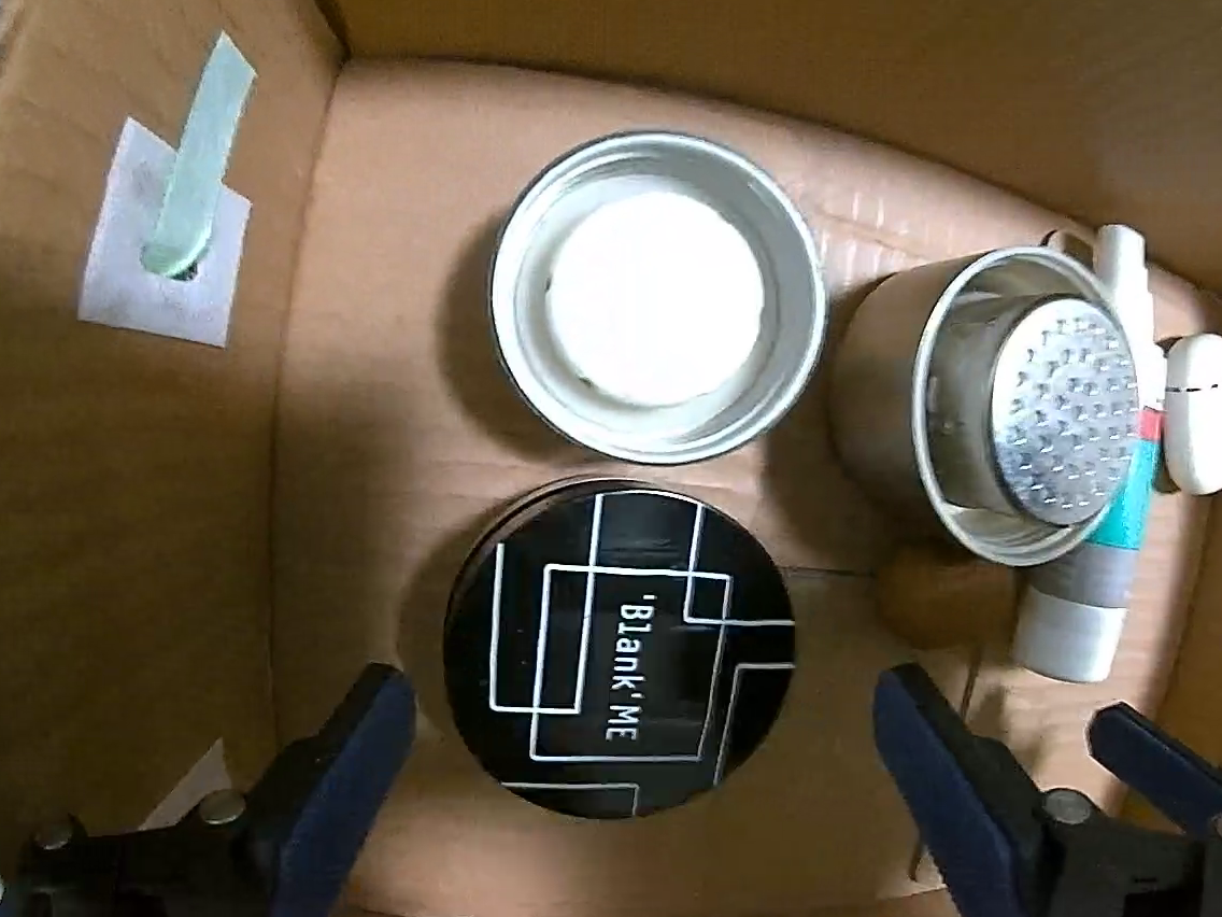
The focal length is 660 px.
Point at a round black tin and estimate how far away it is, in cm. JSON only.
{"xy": [621, 650], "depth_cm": 12.2}
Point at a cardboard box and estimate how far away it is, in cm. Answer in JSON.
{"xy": [809, 26], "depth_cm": 10.3}
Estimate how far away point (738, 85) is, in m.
0.128
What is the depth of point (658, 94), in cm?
13.0
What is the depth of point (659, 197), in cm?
10.9
